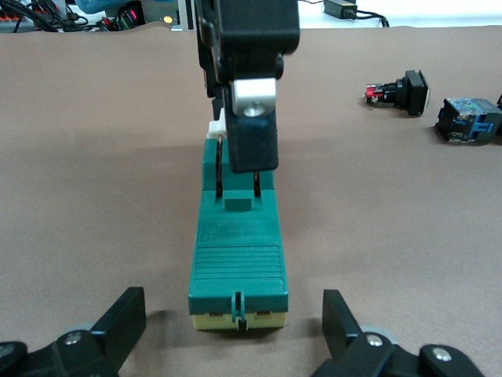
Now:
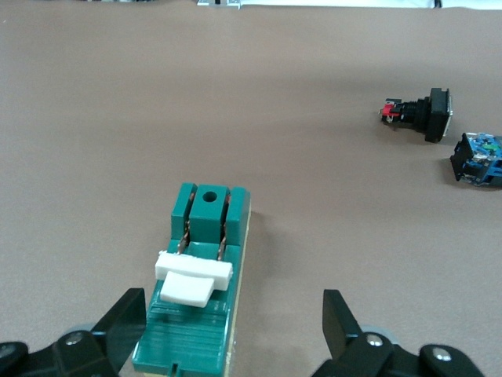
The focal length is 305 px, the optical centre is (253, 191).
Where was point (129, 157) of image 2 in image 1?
[131, 146]
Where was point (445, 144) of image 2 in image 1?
[427, 117]
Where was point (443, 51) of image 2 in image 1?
[401, 54]
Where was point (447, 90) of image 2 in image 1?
[419, 71]
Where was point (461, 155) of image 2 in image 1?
[446, 118]
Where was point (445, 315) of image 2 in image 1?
[474, 241]
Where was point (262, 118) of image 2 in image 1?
hidden
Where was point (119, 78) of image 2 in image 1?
[105, 87]
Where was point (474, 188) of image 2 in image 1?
[463, 145]
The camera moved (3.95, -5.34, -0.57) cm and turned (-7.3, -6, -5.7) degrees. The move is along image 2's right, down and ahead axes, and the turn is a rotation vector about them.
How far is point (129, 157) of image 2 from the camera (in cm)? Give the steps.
In image 1: (131, 146)
Lens distortion: small
Without the rotation = (131, 146) rotated by (7.3, 6, 5.7) degrees = (171, 97)
Shift in y = 97 - 157 = -60 px
Pixels from centre = 97 - 191 = -94 px
Depth = (focal length · move down - pixels from centre · move ahead) / shift = (305 · (-5.34) - (-94) · (-0.57)) / (-60) = (-1628.7 - 53.58) / (-60) = -1682.28 / (-60) = 28.0 cm
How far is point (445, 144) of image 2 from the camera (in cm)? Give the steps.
In image 1: (427, 117)
Lens distortion: small
Without the rotation = (427, 117) rotated by (7.3, 6, 5.7) degrees = (490, 89)
Shift in y = 89 - 144 = -55 px
Pixels from centre = 89 - 191 = -102 px
Depth = (focal length · move down - pixels from centre · move ahead) / shift = (305 · (-5.34) - (-102) · (-0.57)) / (-55) = (-1628.7 - 58.14) / (-55) = -1686.84 / (-55) = 30.7 cm
